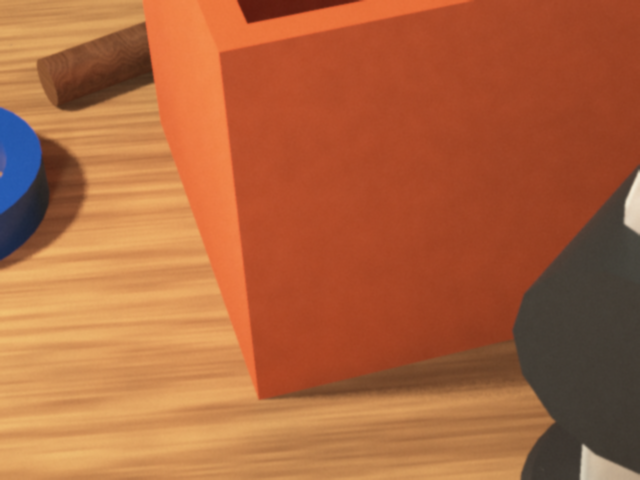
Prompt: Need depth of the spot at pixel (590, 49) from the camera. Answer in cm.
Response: 61.3

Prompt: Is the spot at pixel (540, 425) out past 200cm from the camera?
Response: No

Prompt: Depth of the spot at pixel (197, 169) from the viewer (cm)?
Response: 71.3

